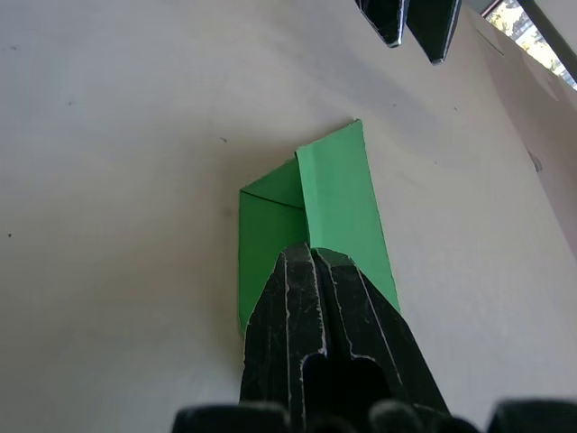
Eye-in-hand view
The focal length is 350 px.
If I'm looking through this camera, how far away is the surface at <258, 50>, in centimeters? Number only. 18.8
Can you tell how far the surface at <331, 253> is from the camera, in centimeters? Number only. 8.7
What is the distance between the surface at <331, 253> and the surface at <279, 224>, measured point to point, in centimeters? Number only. 4.1
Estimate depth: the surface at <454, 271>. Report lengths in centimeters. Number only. 19.0
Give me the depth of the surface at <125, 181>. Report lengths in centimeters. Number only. 11.7
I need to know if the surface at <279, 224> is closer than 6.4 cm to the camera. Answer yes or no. No.
